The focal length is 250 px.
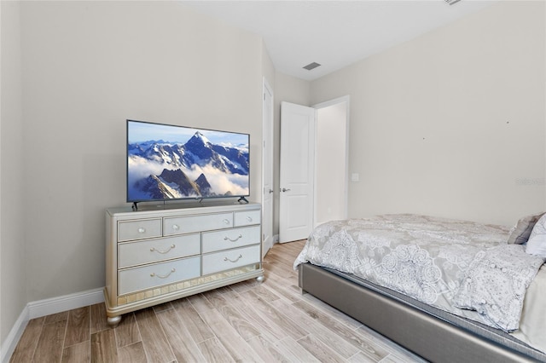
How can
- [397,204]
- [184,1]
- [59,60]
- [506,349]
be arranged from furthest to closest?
[397,204]
[184,1]
[59,60]
[506,349]

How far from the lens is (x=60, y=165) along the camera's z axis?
2.07 meters

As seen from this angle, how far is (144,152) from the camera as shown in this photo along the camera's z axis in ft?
6.95

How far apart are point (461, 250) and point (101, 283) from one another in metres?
2.77

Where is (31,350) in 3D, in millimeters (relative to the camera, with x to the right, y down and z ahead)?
(-1527, 1073, 1609)

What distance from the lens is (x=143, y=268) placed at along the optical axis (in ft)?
6.48

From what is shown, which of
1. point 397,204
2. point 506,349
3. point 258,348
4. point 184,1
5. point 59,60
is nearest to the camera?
point 506,349

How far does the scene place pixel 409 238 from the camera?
1753 millimetres

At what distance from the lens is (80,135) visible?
84.3 inches

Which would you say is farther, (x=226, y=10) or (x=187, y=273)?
(x=226, y=10)

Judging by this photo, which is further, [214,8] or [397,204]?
[397,204]

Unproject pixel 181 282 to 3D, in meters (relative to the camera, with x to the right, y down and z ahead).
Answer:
(-0.78, 0.86, 2.15)

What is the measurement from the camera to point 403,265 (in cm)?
162

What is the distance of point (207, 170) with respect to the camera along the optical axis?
8.08ft

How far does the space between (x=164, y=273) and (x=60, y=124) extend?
1.48 m

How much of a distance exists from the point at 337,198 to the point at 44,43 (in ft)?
16.8

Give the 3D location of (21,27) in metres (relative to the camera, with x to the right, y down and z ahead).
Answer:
(-1.91, -1.17, 1.93)

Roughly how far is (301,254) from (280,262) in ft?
3.47

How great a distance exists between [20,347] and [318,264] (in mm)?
2131

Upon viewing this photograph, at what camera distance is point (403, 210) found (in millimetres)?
3342

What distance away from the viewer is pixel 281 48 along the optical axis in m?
3.47

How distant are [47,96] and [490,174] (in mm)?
4106

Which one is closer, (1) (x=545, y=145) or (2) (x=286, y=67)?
(1) (x=545, y=145)
